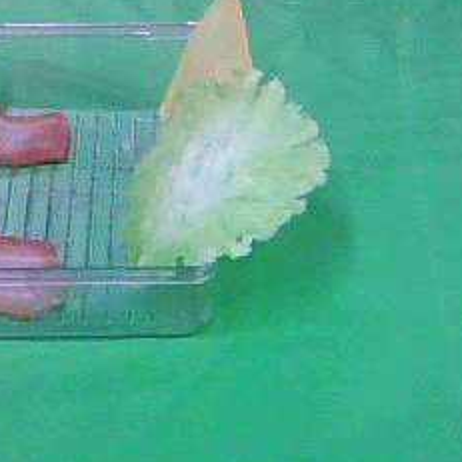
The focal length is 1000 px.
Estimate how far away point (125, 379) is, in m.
0.443
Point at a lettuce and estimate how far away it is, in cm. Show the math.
Pixel: (233, 169)
Opposite edges: (130, 252), (295, 104)
Size in the image = sqrt((295 - 130)^2 + (252 - 104)^2) = 222 px
Physical size: about 10.2 cm
Depth = focal length * physical size / size in the image = 1000 * 10.2 / 222 = 45.9 cm
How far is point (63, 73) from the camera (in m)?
0.580
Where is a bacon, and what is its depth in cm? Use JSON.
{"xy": [9, 139], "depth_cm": 53.3}
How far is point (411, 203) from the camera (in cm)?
51.5
